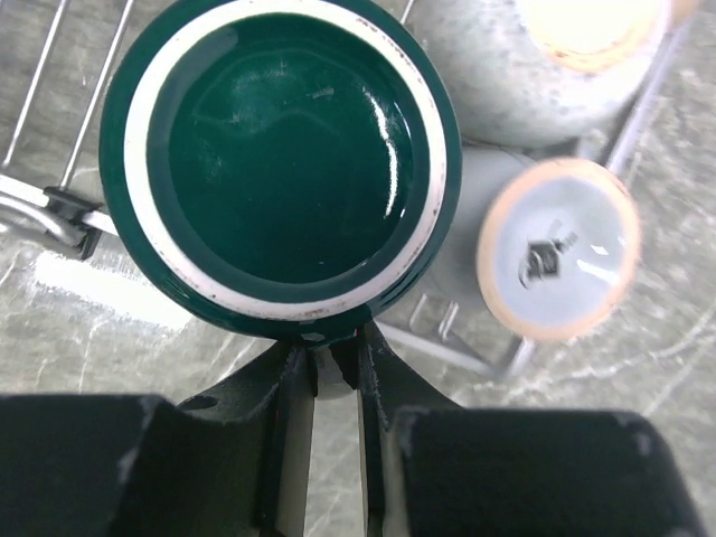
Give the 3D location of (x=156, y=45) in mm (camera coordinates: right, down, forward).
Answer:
(-44, -50, 96)

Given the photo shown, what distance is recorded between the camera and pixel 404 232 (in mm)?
114

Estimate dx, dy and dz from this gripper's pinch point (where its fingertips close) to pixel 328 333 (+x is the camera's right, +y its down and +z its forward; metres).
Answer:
(-0.001, -0.002, -0.037)

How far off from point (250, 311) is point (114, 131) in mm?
51

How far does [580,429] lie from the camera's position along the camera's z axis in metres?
0.032

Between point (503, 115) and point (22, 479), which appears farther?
point (503, 115)

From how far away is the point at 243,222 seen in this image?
0.114 metres

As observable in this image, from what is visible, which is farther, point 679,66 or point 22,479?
point 679,66

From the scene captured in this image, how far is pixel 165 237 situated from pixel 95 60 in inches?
7.63

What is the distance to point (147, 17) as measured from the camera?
23.4 centimetres

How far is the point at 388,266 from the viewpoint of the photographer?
0.365ft

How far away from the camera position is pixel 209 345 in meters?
0.275

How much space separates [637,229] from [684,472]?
0.360 metres

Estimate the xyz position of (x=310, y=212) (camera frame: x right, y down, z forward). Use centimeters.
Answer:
(-1.2, -1.6, 11.7)

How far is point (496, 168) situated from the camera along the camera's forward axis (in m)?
0.158

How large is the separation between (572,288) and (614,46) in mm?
86

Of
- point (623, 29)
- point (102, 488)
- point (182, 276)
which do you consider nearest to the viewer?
point (102, 488)

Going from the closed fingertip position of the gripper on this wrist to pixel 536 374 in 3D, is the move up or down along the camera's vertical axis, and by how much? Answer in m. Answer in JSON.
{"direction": "down", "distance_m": 0.061}

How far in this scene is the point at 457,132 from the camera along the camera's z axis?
113 millimetres

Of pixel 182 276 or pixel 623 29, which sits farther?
pixel 623 29

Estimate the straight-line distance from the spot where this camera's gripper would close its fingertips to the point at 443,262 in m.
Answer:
0.054

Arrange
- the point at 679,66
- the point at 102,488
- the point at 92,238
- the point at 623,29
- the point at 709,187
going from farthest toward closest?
the point at 709,187 > the point at 679,66 > the point at 92,238 > the point at 623,29 > the point at 102,488

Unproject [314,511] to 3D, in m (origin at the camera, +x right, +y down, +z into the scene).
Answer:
(-0.030, 0.174, 0.315)

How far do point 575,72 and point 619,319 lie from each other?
0.252 metres

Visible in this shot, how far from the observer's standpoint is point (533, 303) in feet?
0.512

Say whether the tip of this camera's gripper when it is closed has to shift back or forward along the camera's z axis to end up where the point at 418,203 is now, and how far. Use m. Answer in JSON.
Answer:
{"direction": "back", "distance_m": 0.036}

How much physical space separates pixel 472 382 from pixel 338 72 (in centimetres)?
26.6
